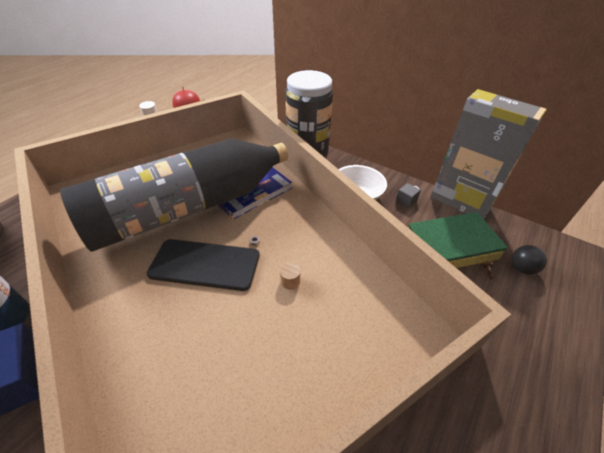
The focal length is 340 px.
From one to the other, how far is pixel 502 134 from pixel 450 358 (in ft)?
1.008

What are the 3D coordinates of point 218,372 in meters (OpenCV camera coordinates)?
(-0.091, 0.158, 0.364)

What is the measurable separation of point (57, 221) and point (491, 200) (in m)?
0.664

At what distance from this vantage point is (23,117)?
7.080 ft

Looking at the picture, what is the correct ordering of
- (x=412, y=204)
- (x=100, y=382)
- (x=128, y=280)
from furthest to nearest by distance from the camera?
1. (x=412, y=204)
2. (x=128, y=280)
3. (x=100, y=382)

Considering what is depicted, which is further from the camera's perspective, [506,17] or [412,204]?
[506,17]

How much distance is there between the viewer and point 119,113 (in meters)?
2.211

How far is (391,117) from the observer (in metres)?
0.893

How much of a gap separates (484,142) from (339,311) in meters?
0.306

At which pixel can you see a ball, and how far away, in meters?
[529,259], 0.438 meters

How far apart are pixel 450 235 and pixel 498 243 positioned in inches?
2.49

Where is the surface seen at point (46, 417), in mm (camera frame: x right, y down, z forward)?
(-203, 152, 268)

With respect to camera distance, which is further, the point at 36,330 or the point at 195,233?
the point at 195,233

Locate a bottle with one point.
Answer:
[166, 190]

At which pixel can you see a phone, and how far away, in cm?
(205, 265), 45.4 cm

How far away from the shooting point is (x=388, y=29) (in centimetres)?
76.8

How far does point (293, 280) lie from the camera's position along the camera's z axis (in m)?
0.425

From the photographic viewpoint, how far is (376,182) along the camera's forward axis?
0.572 m

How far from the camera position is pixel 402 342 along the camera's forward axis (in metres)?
0.390

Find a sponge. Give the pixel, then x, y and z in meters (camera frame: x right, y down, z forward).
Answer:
(461, 239), at (0.223, 0.018, 0.470)

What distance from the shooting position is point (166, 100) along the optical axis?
2337 mm
